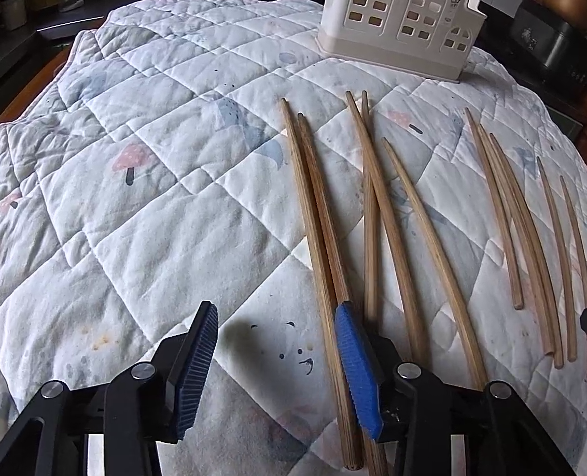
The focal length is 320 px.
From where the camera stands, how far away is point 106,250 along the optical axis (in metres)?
0.141

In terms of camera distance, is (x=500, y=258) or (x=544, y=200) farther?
(x=544, y=200)

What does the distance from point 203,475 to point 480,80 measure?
54.8 cm

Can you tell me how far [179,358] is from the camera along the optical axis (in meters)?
0.078

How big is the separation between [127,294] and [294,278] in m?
0.079

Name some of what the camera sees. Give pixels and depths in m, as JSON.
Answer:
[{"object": "quilted cloth", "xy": [150, 215], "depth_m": 0.157}, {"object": "cream utensil holder", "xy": [398, 27], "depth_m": 0.281}]

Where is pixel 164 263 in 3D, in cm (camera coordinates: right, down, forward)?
(-6.1, 1.2, 14.3)

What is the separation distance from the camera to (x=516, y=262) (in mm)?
176

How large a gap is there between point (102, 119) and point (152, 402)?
217mm

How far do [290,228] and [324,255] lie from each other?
25 mm

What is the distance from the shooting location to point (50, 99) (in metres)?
0.208

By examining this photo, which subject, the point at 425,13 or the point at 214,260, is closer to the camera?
the point at 214,260

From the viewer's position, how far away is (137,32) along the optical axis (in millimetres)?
287

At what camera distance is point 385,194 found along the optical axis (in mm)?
183

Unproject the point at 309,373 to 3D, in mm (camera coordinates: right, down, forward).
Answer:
(7, 56, 124)

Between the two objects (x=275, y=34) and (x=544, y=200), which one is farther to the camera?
(x=275, y=34)

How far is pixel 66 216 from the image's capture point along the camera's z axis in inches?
5.81

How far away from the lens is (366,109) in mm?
246
